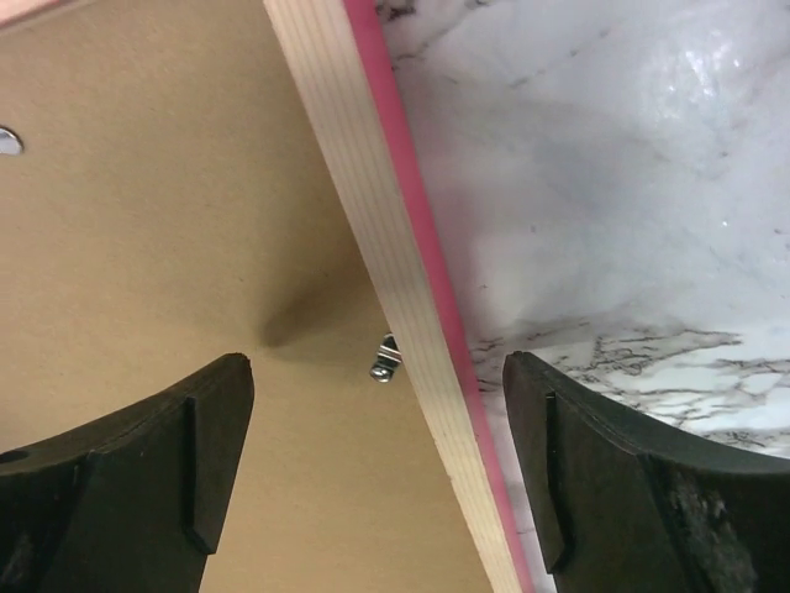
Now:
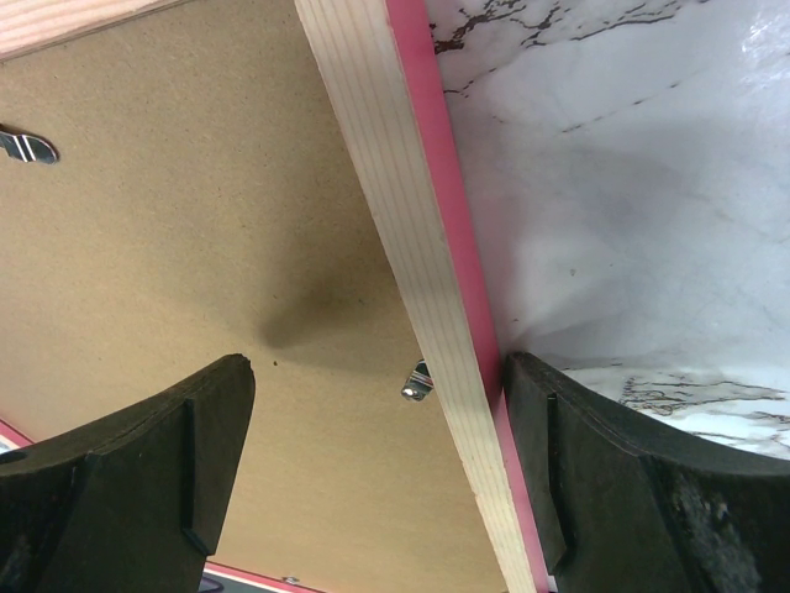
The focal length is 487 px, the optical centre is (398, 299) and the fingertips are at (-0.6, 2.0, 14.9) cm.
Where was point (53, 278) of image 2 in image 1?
[13, 284]
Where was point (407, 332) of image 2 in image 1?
[375, 307]
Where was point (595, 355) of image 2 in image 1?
[563, 316]
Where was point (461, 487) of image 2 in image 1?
[437, 476]
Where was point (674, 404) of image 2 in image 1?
[642, 361]
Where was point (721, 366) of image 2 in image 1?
[680, 314]
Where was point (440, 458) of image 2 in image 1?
[413, 446]
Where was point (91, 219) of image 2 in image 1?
[55, 212]
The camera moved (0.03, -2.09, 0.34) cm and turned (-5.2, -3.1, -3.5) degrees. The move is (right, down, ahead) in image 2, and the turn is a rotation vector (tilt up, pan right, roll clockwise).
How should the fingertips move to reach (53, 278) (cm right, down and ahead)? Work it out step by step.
Match in image 1: (13, 284)
Lens distortion: small
With the camera's turn undone = (13, 284) rotated by (5.2, 3.1, 3.5) degrees = (54, 219)
Disparity in y = 219 - 278 = -59 px
Pixels from centre = 219 - 299 = -80 px
Depth = (focal length * move down - pixels from centre * move ahead) / disparity = (487 * (-2.09) - (-80) * 0.34) / (-59) = (-1017.83 - (-27.2)) / (-59) = -990.63 / (-59) = 16.8 cm
Right of the camera: about -12.1 cm
Down from the camera: about -0.7 cm
Offset = (right, down, depth) - fingertips = (-12.1, -0.7, 16.8) - (-0.6, 2.0, 14.9) = (-11.5, -2.7, 1.9) cm
Is that point where the fingertips would close? no
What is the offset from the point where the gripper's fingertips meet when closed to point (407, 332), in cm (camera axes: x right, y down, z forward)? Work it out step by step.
Match in image 1: (375, 307)
Lens distortion: small
With the camera's turn undone = (375, 307) rotated by (5.2, 3.1, 3.5) degrees = (402, 262)
Disparity in y = 262 - 332 = -70 px
Pixels from centre = 262 - 299 = -37 px
Depth = (focal length * move down - pixels from centre * move ahead) / disparity = (487 * (-2.09) - (-37) * 0.34) / (-70) = (-1017.83 - (-12.58)) / (-70) = -1005.25 / (-70) = 14.4 cm
Right of the camera = (x - centre x) * depth / focal length = (407 - 398) * 14.4 / 487 = 0.3 cm
Down from the camera = (y - centre y) * depth / focal length = (332 - 299) * 14.4 / 487 = 1.0 cm
Offset = (right, down, depth) - fingertips = (0.3, 1.0, 14.4) - (-0.6, 2.0, 14.9) = (0.9, -1.0, -0.5) cm
Is that point where the fingertips would close? yes
